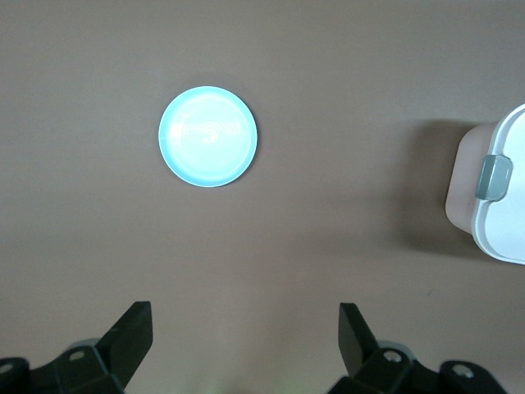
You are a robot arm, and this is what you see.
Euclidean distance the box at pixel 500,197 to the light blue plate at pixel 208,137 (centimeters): 48.4
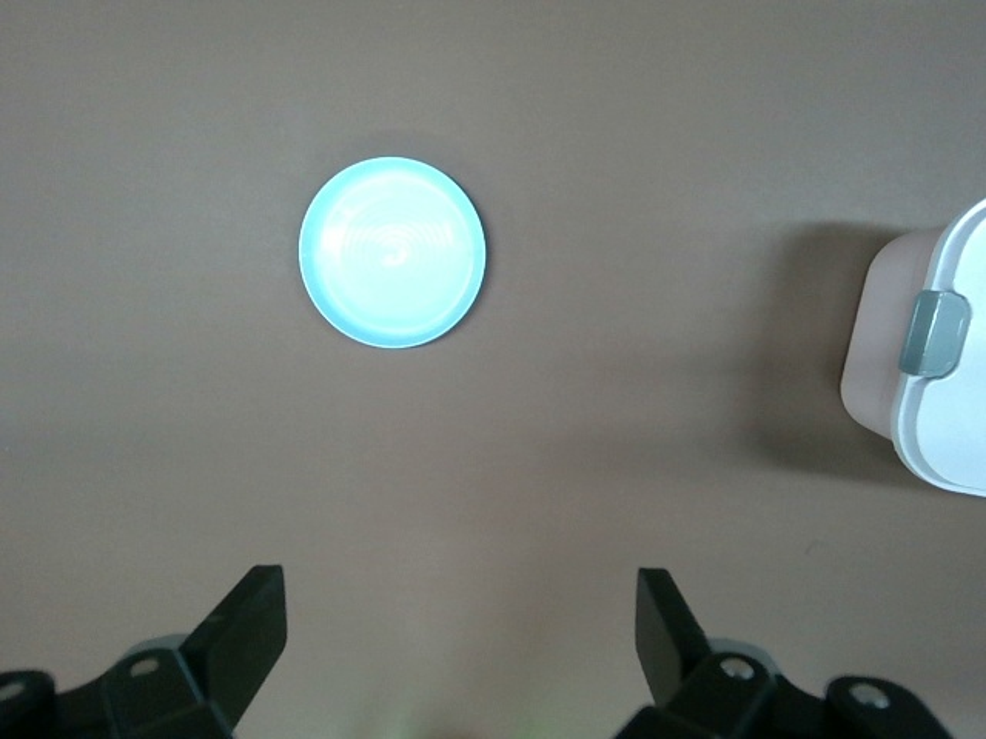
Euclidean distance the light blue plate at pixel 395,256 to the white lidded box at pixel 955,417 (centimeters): 50.1
